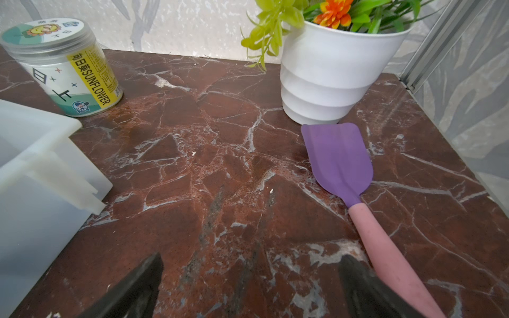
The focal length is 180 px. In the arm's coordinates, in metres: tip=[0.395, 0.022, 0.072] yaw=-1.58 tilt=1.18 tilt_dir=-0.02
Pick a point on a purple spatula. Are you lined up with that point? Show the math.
Purple spatula: pixel (338, 156)
Going straight down, the gripper lands at: (246, 283)
Offset right in the picture ≈ 0.104 m
Offset up in the picture ≈ 0.115 m
Picture right, in the arm's axes = (cos(yaw), sin(yaw)) = (cos(-1.58), sin(-1.58)) = (-0.009, -1.000)
Picture up, in the arm's axes = (-sin(yaw), cos(yaw)) = (1.000, -0.009)
Move = offset right × picture right + offset up × picture up = 0.104 × (-0.009, -1.000) + 0.115 × (1.000, -0.009) = (0.114, -0.105) m
New position = tip + move = (0.395, 0.022) + (0.114, -0.105) = (0.509, -0.083) m
Length of the move = √(0.114² + (-0.105)²) = 0.155 m
Lined up (within 0.02 m)? 0.155 ≥ 0.02, so no
